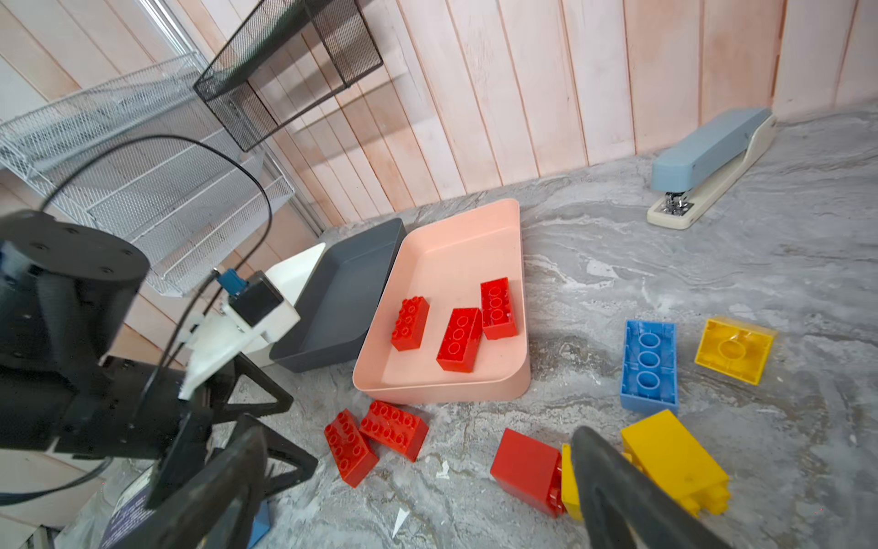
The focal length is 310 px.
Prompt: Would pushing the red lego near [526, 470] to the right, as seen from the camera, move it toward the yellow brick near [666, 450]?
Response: yes

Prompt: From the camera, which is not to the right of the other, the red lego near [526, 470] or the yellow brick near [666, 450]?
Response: the red lego

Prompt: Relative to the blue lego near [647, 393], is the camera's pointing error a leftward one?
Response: yes

